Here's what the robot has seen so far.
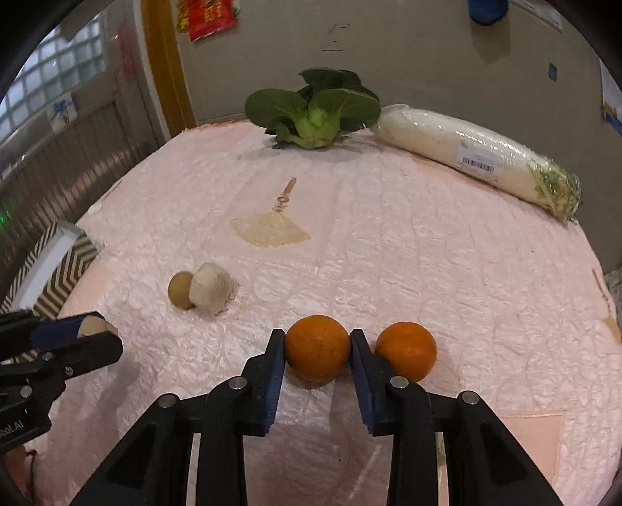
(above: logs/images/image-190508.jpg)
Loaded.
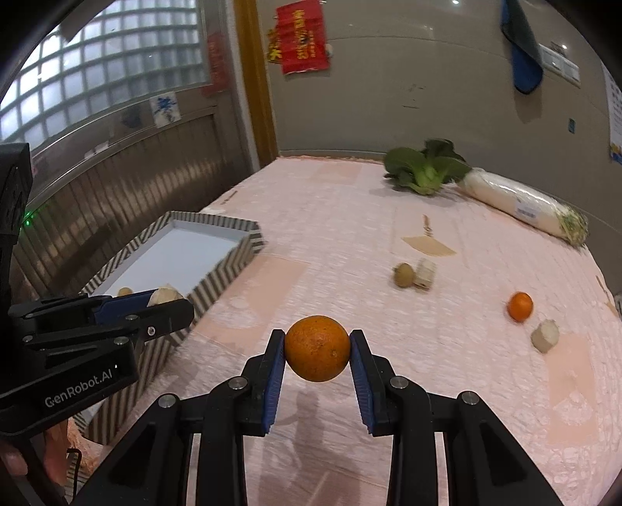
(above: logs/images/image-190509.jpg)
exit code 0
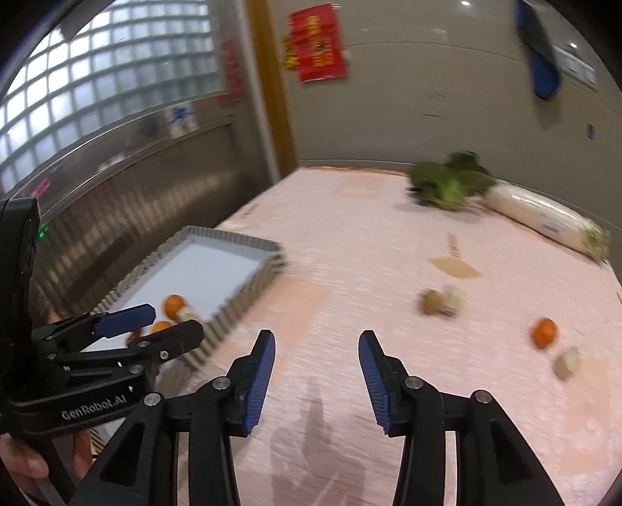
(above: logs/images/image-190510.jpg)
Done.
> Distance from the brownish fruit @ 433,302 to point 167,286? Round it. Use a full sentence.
A straight line from point 167,286 to the brownish fruit @ 433,302 would be 37 cm long.
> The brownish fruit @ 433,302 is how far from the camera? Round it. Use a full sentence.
Relative to the camera, the brownish fruit @ 433,302 sits at a depth of 22 cm.
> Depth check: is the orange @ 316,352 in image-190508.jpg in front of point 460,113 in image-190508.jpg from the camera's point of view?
yes
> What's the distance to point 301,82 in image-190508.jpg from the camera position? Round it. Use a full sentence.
In camera coordinates, point 301,82 in image-190508.jpg has a depth of 46 cm.
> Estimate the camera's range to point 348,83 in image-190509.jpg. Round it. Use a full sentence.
Point 348,83 in image-190509.jpg has a depth from the camera of 55 cm.
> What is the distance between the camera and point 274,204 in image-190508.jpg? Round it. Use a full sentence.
The camera sees point 274,204 in image-190508.jpg at a depth of 22 cm.
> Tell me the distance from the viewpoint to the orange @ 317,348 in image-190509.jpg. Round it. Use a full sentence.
From the lens, the orange @ 317,348 in image-190509.jpg is about 10 cm away.
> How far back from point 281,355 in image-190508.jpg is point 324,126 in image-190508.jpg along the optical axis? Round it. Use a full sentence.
From the camera, point 324,126 in image-190508.jpg is more distant than point 281,355 in image-190508.jpg by 16 cm.
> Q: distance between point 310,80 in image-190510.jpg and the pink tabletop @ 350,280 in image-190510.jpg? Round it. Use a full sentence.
The estimated distance from the pink tabletop @ 350,280 in image-190510.jpg to point 310,80 in image-190510.jpg is 70 cm.
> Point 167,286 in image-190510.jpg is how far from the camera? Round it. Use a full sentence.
The picture puts point 167,286 in image-190510.jpg at a depth of 33 cm.
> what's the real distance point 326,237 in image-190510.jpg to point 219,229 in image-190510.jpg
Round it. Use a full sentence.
The straight-line distance between point 326,237 in image-190510.jpg and point 219,229 in image-190510.jpg is 23 cm.
